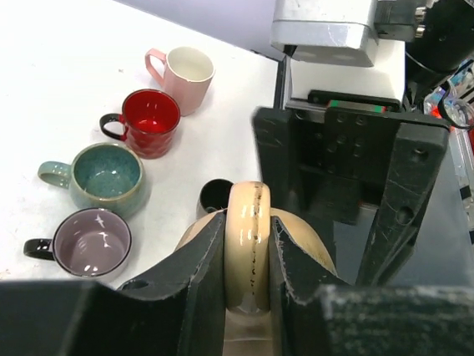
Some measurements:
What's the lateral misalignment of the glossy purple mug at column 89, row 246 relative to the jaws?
About 24.5 centimetres left, I think.

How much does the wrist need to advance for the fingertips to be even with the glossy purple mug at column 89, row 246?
That'd be 14.5 centimetres.

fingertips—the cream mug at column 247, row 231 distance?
approx 2.8 centimetres

